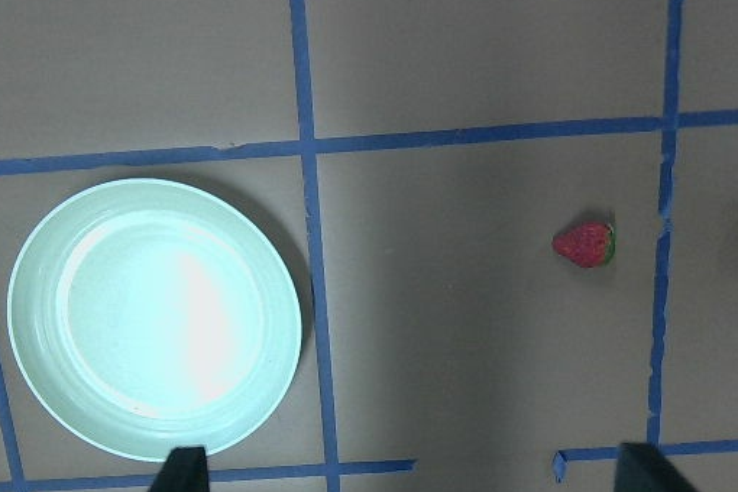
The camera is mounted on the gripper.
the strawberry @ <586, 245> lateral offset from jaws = Right: 126 millimetres
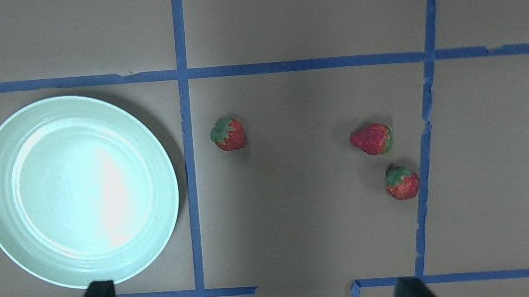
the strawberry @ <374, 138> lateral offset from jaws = Right: 126 millimetres
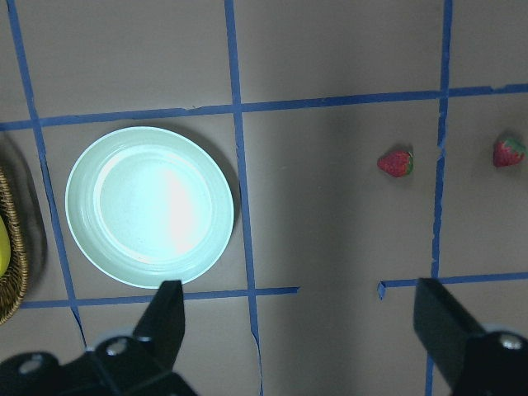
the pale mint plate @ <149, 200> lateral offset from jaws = Left: 164 millimetres
